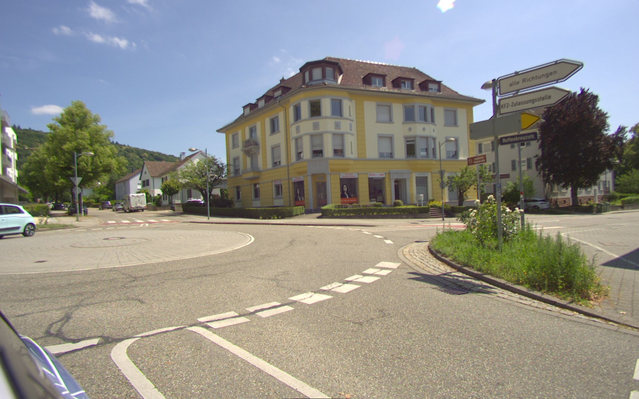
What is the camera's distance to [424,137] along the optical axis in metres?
33.2

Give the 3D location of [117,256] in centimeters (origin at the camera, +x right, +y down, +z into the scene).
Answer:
(-548, 158, 924)

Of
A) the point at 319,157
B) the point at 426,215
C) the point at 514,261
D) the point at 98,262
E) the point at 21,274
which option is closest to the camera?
the point at 514,261

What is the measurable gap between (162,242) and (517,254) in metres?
10.8

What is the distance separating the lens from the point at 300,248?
34.3 ft

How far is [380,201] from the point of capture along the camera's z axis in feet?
105

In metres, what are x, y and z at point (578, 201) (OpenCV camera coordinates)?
(31.35, 0.36, 39.47)

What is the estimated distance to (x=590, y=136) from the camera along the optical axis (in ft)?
120

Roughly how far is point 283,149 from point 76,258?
25458 millimetres

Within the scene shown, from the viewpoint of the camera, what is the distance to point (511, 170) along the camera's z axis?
4430cm

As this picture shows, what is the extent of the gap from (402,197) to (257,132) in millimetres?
17089

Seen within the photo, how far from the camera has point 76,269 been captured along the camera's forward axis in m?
7.46

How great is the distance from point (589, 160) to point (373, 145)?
24130 mm

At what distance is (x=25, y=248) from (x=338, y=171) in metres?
22.7

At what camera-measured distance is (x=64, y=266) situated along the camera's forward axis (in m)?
7.83

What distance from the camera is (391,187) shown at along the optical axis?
31846mm

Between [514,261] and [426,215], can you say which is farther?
[426,215]

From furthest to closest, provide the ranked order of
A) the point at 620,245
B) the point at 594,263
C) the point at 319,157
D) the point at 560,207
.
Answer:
the point at 560,207, the point at 319,157, the point at 620,245, the point at 594,263

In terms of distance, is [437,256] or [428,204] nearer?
[437,256]

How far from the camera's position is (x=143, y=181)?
7698 cm

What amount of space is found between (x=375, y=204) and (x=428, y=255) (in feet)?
68.6

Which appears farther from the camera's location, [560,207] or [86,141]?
[560,207]

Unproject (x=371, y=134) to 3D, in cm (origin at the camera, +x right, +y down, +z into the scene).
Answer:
(535, -581, 3130)
